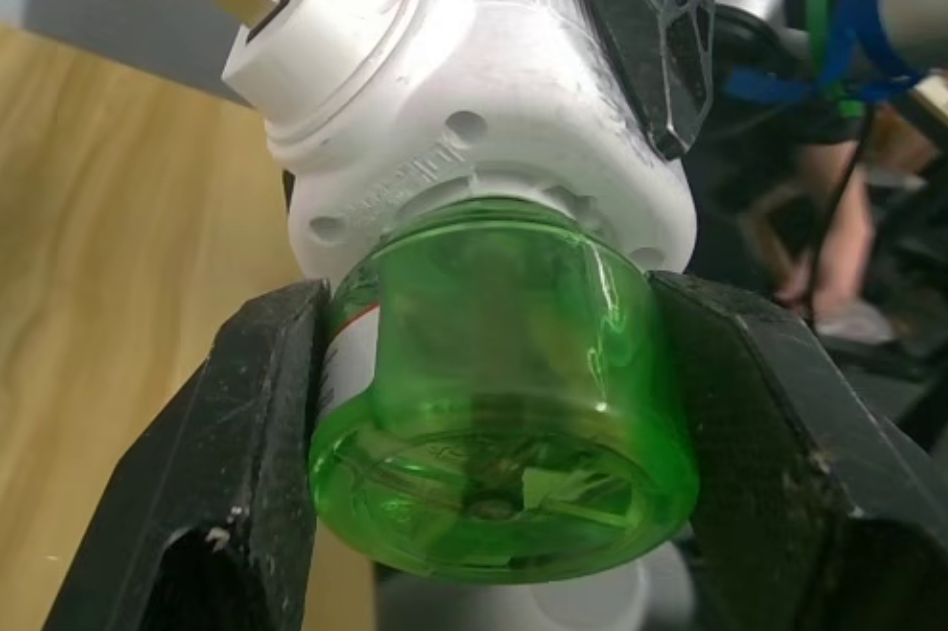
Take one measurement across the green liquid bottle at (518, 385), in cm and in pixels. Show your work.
Actual size ≈ 3.6 cm
Edge pixels: (321, 385), (672, 385)
Size in pixels = 672 − 321 = 351 px
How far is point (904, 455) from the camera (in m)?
0.061
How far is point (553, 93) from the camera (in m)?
0.094
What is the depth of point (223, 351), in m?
0.074
